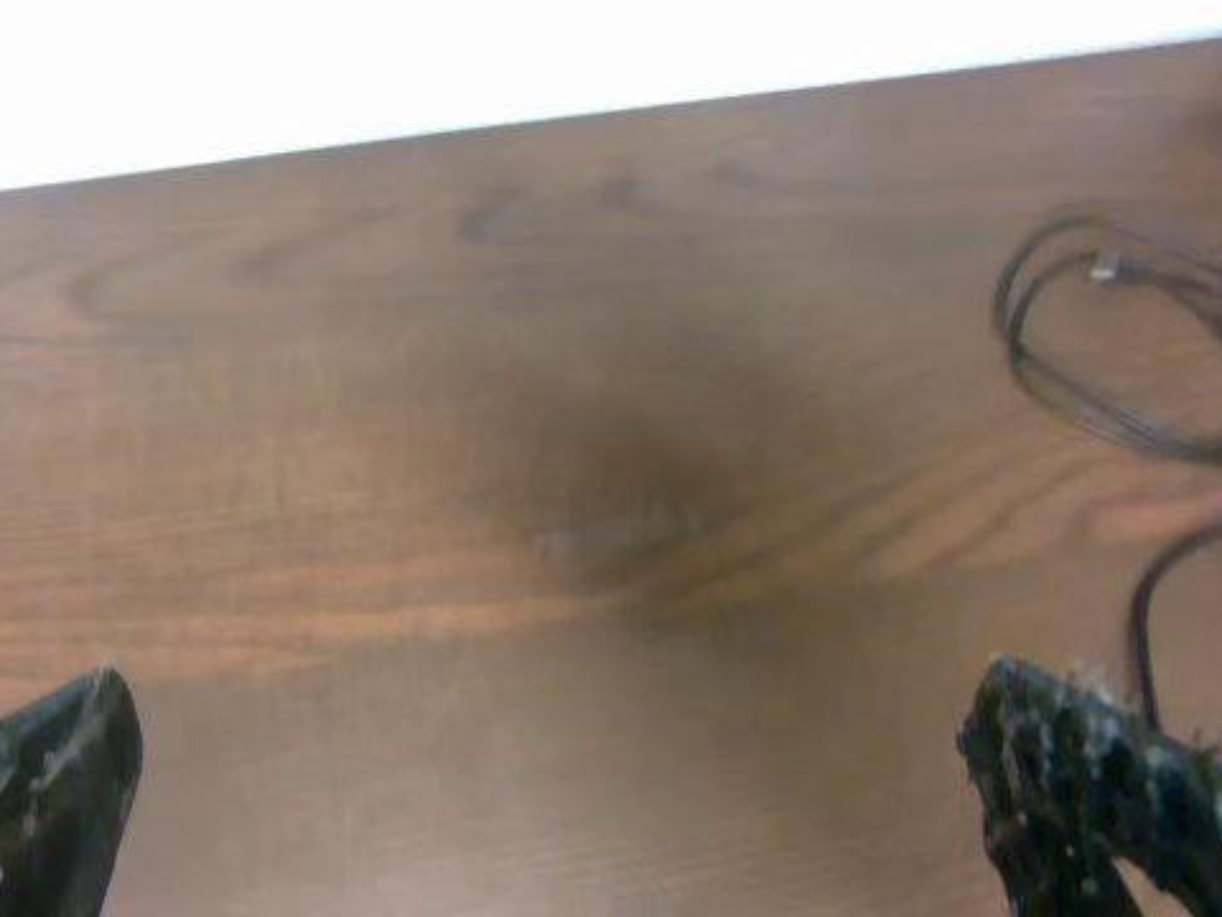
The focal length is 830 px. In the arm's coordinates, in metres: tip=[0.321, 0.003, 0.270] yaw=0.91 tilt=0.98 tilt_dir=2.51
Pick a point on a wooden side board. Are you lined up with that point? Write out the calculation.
Wooden side board: at (497, 444)
Where the gripper would land, going straight down: (570, 905)
Offset right in the picture ≈ -0.036 m
Offset up in the picture ≈ 0.214 m
Picture right, in the arm's axes = (cos(yaw), sin(yaw)) = (cos(0.91), sin(0.91)) = (0.614, 0.790)
Picture up, in the arm's axes = (-sin(yaw), cos(yaw)) = (-0.790, 0.614)
Move = offset right × picture right + offset up × picture up = -0.036 × (0.614, 0.790) + 0.214 × (-0.790, 0.614) = (-0.191, 0.103) m
Goal = tip + move = (0.321, 0.003) + (-0.191, 0.103) = (0.130, 0.106) m
Distance to move = √((-0.191)² + 0.103²) = 0.217 m
Lined up (within 0.02 m)? 0.217 ≥ 0.02, so no
